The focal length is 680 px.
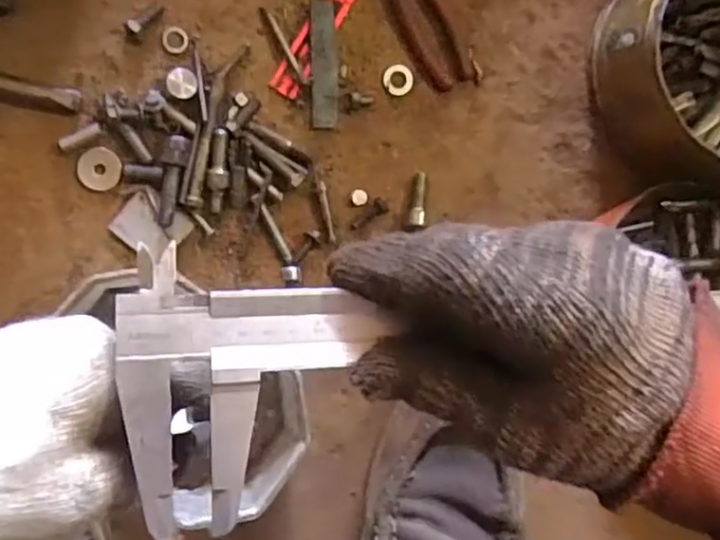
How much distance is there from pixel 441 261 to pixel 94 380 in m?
0.14

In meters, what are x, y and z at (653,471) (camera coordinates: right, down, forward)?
(0.099, 0.068, 0.244)

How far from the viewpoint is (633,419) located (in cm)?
24.0

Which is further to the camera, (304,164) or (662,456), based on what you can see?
(304,164)

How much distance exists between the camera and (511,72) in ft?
1.77

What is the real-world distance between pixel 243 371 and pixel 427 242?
86 mm

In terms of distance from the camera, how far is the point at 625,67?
1.651 feet

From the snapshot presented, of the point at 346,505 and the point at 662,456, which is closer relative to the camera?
the point at 662,456

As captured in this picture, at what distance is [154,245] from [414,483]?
248 mm

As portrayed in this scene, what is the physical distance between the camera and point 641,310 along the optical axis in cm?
25.1

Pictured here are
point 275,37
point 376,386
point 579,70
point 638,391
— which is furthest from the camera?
point 579,70

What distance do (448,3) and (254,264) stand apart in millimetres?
251

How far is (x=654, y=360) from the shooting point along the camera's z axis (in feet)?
0.79

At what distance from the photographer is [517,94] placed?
541 mm

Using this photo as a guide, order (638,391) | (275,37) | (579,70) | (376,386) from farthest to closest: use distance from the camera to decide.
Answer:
(579,70)
(275,37)
(376,386)
(638,391)

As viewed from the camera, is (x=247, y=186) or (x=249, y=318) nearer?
(x=249, y=318)

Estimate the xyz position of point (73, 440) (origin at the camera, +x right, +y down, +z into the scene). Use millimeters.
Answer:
(-105, 62, 246)

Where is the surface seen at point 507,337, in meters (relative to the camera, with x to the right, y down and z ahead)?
(0.050, 0.023, 0.238)

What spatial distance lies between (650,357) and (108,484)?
201 mm

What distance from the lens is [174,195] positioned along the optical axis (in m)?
0.48

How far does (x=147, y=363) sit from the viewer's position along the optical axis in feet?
0.83

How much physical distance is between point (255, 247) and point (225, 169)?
0.207 feet

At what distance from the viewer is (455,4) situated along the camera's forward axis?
20.57 inches
